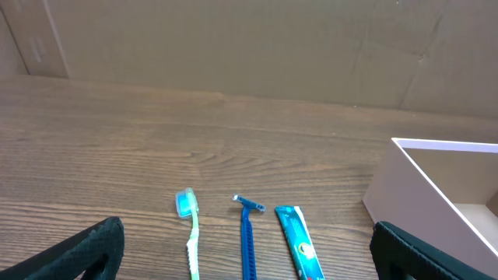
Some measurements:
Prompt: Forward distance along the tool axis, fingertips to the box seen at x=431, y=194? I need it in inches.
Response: 4.7 in.

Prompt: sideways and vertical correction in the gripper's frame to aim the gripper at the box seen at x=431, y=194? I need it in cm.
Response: Right 17.1 cm; down 7.6 cm.

